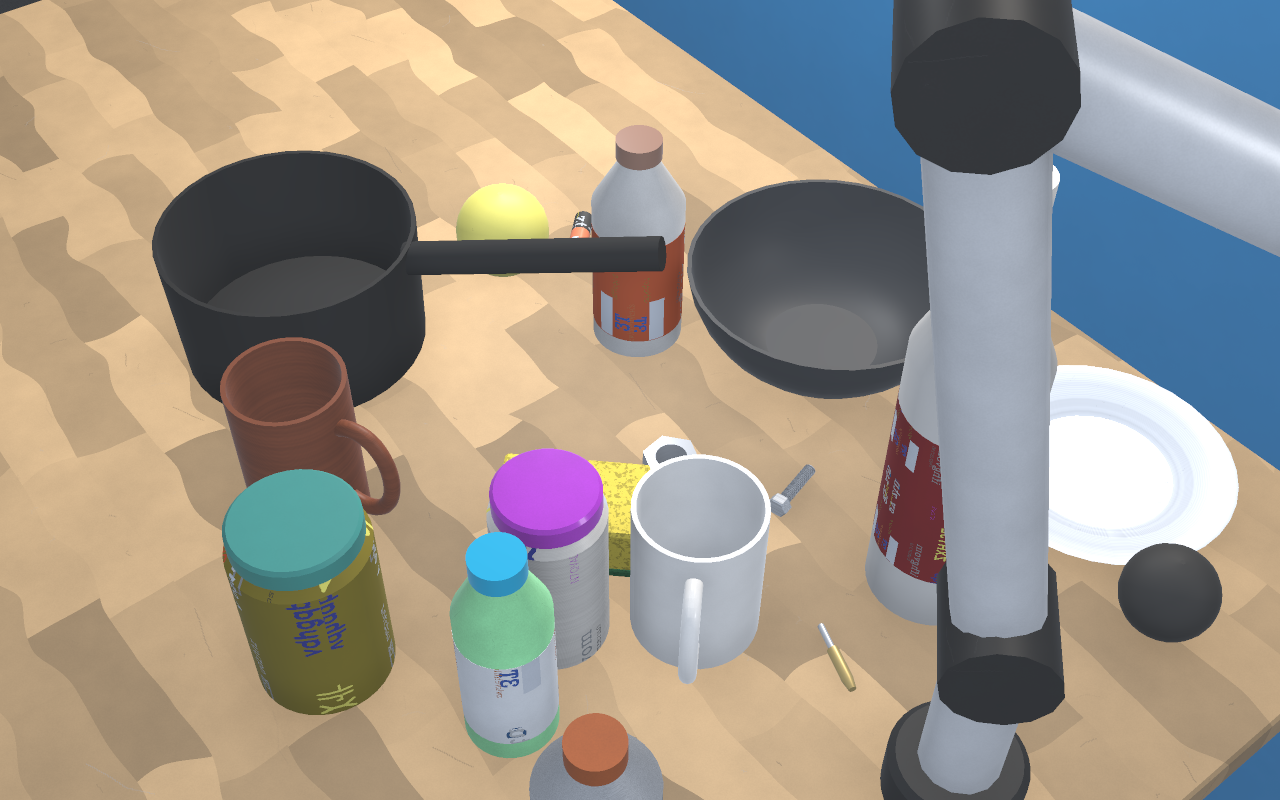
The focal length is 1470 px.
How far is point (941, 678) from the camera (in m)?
0.663
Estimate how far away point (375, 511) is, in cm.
88.0
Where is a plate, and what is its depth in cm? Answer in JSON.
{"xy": [1132, 468], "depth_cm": 94.4}
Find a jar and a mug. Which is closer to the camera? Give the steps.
Jar: pixel (309, 590), depth ≈ 73.7 cm
Mug: pixel (312, 439), depth ≈ 83.3 cm
Depths: 73.7 < 83.3
Answer: jar
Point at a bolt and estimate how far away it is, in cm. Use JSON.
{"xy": [790, 491], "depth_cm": 92.1}
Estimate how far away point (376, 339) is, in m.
0.955
